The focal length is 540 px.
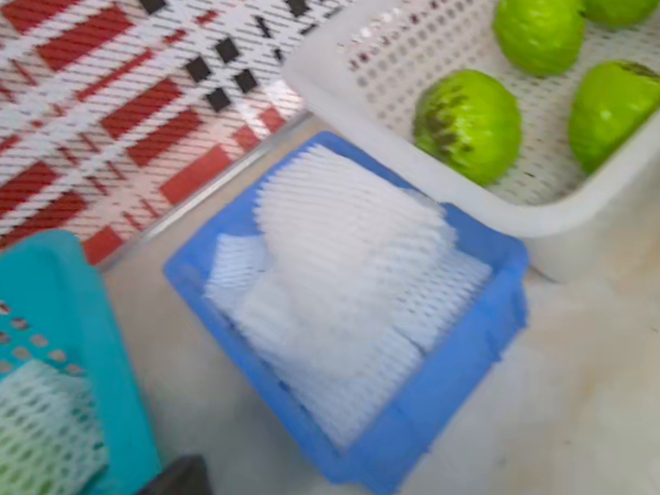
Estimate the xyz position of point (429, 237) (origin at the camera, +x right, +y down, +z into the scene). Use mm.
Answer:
(45, -4, 239)

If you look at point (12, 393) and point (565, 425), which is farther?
point (12, 393)

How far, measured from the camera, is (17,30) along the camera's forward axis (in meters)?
0.454

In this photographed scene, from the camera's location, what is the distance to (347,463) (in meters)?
0.241

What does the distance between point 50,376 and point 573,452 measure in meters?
0.275

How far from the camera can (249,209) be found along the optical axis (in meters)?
0.385

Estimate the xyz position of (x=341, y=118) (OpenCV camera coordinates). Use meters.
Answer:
(0.008, -0.069, 0.313)

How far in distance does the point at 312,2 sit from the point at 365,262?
390 mm

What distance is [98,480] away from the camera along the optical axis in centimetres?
36.2

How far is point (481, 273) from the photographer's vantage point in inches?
11.47

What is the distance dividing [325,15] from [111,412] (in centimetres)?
42.0

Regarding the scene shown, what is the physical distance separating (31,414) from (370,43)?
11.35 inches

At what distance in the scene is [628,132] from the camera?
0.887 ft

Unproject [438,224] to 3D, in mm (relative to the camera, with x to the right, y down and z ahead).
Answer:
(49, -9, 239)

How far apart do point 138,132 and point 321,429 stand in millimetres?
353

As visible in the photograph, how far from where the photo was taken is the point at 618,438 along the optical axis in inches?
9.64

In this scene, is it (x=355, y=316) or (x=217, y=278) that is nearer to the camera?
(x=355, y=316)

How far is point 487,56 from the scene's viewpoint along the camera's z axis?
442 millimetres

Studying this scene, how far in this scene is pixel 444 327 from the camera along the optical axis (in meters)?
0.277

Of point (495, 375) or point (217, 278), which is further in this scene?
point (217, 278)

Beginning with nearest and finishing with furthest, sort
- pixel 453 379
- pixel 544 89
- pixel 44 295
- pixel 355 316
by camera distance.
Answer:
pixel 355 316 < pixel 453 379 < pixel 44 295 < pixel 544 89

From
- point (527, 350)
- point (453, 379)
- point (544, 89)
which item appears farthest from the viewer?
point (544, 89)

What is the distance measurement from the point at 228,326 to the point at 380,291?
10.9cm
